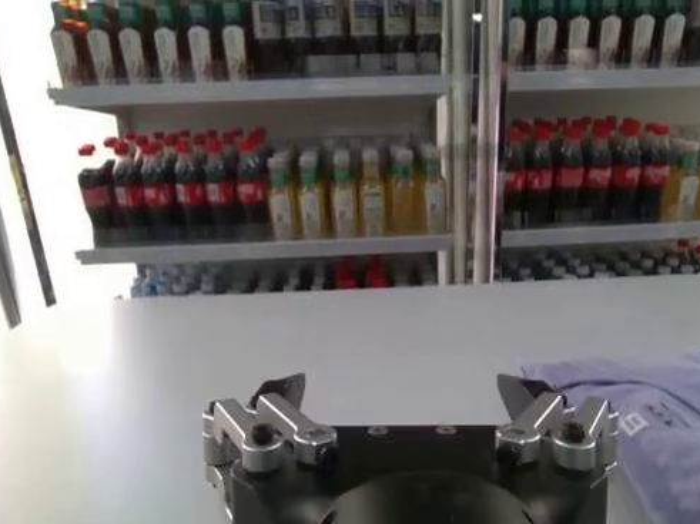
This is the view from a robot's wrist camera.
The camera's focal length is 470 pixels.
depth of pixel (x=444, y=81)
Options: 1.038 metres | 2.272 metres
1.038 metres
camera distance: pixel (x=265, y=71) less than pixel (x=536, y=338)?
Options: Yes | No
No
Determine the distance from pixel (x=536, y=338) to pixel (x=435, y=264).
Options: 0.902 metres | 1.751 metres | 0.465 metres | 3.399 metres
0.902 metres
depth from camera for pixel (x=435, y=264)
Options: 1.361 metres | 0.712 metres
1.361 metres
